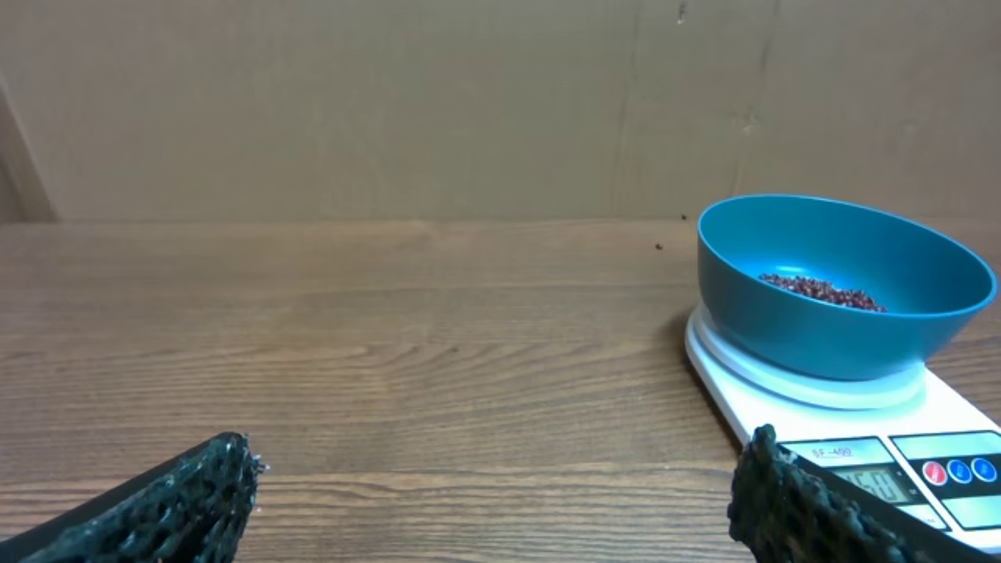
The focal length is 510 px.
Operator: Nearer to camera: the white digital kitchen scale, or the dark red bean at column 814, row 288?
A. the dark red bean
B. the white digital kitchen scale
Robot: B
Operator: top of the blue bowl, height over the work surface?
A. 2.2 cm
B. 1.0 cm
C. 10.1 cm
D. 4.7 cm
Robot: C
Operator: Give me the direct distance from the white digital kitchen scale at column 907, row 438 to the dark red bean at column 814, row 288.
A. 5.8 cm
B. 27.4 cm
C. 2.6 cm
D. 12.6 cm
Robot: D
